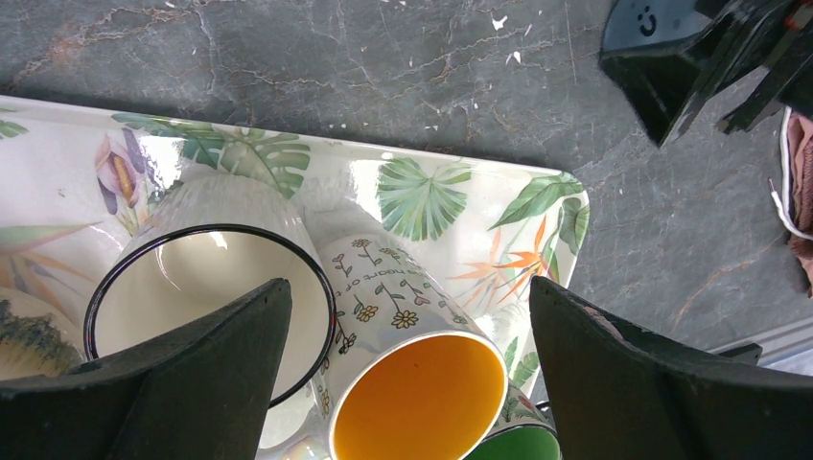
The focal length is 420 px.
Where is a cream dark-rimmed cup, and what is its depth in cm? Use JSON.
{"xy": [227, 219], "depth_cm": 15.1}
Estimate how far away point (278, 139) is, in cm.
22.3
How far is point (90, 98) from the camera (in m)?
0.201
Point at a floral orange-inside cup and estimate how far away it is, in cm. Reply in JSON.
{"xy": [410, 380], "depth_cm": 24.9}
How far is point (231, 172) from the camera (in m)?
0.232
